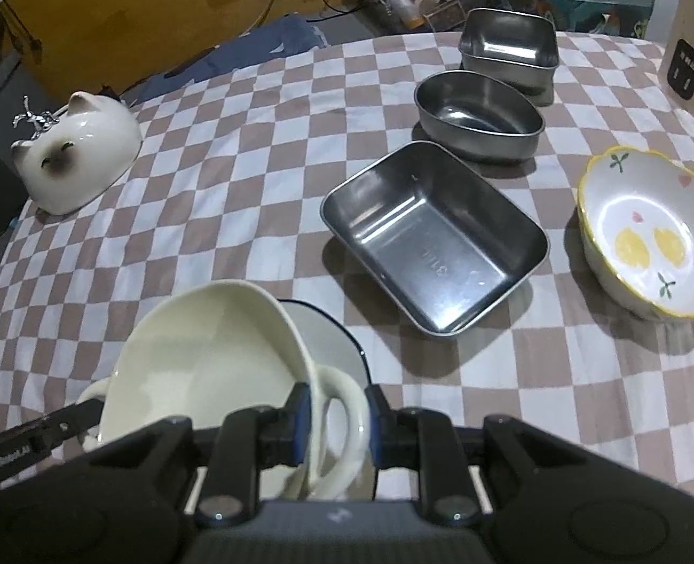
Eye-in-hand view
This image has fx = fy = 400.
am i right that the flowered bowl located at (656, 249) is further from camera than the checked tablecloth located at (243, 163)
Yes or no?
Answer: no
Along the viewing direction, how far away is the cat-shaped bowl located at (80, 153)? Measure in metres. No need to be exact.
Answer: 0.38m
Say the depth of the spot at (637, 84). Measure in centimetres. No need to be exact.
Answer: 33cm
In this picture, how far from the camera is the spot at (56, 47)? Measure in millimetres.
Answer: 787mm
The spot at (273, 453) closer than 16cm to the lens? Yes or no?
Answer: yes
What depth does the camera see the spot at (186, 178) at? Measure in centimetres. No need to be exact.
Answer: 39cm
